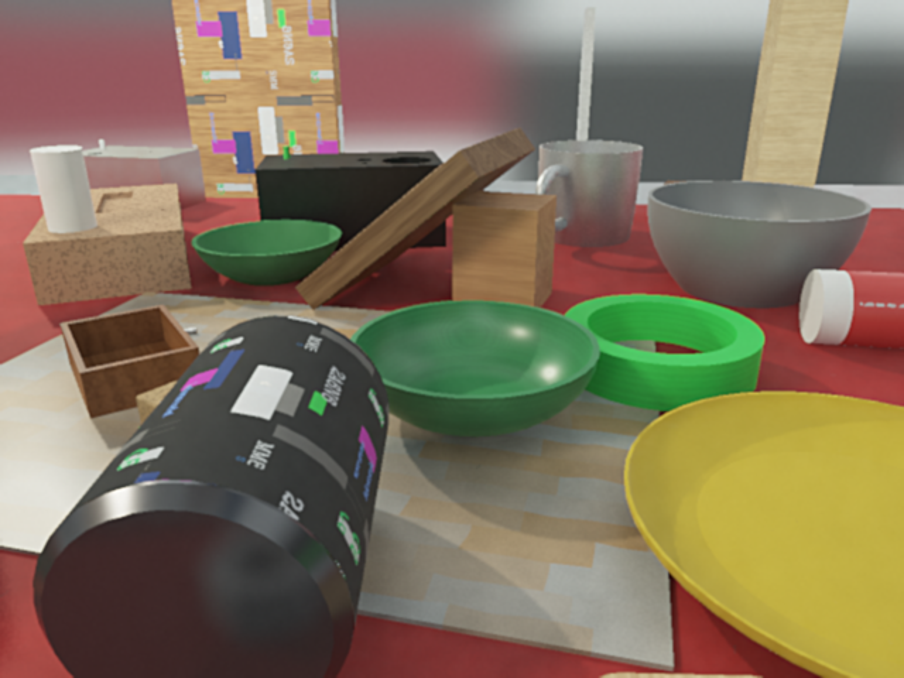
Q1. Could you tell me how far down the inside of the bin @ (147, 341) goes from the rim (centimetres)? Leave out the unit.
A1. 2

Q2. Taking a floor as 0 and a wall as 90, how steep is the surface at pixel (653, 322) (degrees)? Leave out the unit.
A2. 90

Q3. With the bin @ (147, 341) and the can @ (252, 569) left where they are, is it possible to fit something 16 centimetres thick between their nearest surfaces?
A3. no

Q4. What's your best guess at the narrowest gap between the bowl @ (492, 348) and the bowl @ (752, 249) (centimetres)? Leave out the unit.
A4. 14

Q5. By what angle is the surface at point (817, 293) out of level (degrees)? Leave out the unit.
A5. 89

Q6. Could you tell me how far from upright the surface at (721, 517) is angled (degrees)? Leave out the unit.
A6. 90

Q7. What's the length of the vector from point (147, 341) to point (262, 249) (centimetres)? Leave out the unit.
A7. 18

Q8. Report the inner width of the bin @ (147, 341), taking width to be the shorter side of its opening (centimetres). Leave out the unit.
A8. 5

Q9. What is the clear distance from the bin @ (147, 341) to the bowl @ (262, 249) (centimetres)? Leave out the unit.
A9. 9

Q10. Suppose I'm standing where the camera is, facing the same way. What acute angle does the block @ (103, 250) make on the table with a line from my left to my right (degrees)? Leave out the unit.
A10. 69

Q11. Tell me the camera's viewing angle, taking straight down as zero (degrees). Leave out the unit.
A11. 68

